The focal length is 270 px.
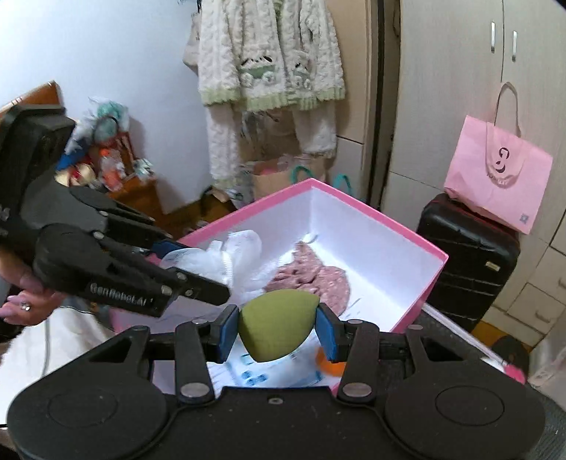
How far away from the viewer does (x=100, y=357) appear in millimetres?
65

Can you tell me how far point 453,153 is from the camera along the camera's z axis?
77.5cm

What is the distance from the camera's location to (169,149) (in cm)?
137.1

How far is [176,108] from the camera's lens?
1.289 meters

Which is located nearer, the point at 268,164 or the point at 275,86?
the point at 275,86

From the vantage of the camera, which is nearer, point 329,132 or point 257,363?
point 257,363

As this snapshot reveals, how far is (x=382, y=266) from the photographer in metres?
0.323

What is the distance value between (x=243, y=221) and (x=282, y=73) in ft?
2.436

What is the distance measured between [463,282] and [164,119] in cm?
150.2

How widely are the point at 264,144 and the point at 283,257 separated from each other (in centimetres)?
121.1

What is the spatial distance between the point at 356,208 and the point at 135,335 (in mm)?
288

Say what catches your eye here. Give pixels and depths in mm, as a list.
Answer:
- green egg-shaped sponge (276, 325): 133 mm

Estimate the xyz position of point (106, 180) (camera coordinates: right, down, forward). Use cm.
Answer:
(-70.7, -21.4, 93.3)

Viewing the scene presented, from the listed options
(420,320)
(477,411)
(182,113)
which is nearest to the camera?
(477,411)

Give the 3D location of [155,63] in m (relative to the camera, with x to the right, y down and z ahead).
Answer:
(-0.623, -0.842, 1.080)

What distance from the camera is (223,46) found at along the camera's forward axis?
692mm

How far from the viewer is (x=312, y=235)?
0.411m

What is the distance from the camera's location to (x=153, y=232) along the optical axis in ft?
0.719
